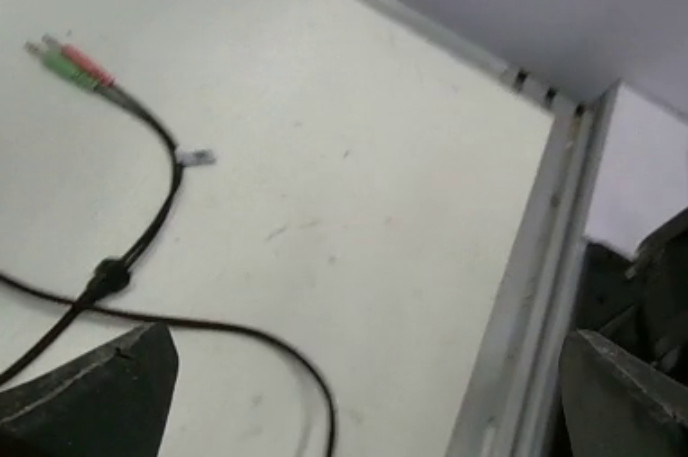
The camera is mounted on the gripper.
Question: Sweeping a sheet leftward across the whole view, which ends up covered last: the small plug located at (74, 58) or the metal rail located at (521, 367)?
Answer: the small plug

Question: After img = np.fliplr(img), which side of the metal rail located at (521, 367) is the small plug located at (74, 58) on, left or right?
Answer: right

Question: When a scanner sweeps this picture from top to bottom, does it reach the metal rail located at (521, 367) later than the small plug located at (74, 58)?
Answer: yes

